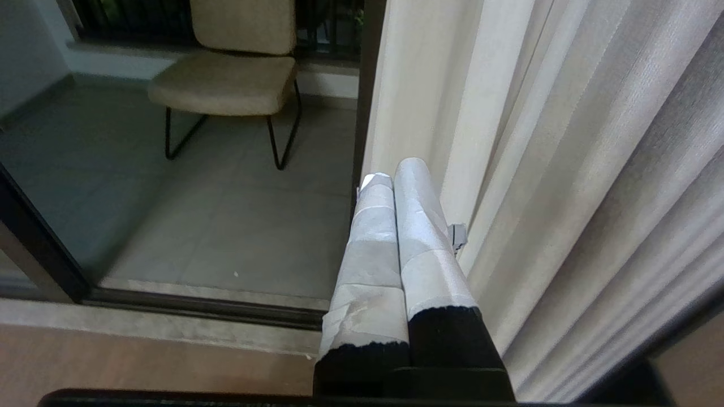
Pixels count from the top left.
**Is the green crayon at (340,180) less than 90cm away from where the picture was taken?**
not found

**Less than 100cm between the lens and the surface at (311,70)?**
no

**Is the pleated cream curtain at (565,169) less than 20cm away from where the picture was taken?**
no

